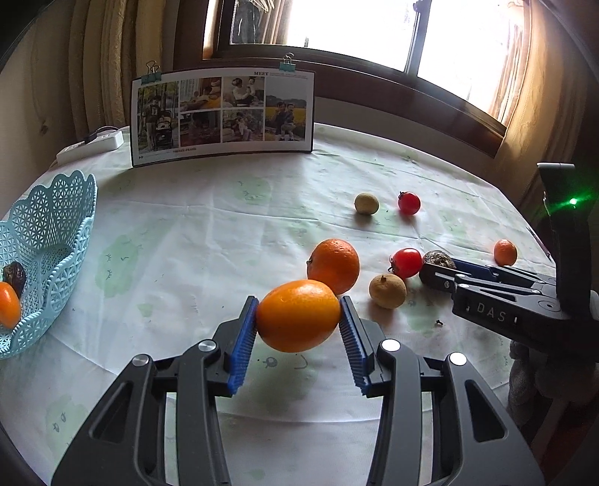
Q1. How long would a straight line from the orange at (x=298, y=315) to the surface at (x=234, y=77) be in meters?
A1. About 0.339 m.

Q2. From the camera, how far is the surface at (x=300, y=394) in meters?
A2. About 0.111 m.

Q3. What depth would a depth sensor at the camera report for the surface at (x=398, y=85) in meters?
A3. About 0.556 m.

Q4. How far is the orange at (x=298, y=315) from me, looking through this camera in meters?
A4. About 0.099 m.

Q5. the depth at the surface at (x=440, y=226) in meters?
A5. About 0.259 m.

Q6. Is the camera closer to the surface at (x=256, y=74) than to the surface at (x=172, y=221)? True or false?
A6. False.

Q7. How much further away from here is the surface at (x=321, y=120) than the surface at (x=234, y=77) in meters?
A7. About 0.395 m.

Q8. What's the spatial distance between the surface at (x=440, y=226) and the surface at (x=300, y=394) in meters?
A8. About 0.262 m.

